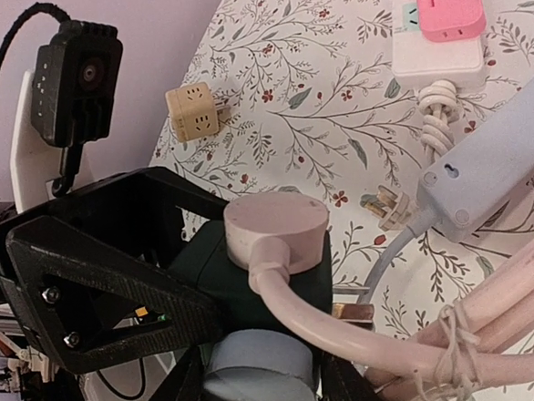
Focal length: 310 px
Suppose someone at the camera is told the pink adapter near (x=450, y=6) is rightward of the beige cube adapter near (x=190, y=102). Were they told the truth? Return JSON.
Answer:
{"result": "yes"}
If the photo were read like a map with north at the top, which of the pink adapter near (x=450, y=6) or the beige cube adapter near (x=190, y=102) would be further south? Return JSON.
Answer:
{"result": "the beige cube adapter"}
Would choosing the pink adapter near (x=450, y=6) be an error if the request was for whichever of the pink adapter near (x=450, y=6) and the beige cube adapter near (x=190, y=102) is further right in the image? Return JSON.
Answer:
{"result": "no"}
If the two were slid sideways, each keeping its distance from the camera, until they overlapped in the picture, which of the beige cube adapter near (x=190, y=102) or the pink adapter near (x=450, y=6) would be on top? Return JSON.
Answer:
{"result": "the pink adapter"}
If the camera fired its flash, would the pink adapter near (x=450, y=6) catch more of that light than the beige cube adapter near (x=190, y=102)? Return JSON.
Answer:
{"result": "yes"}
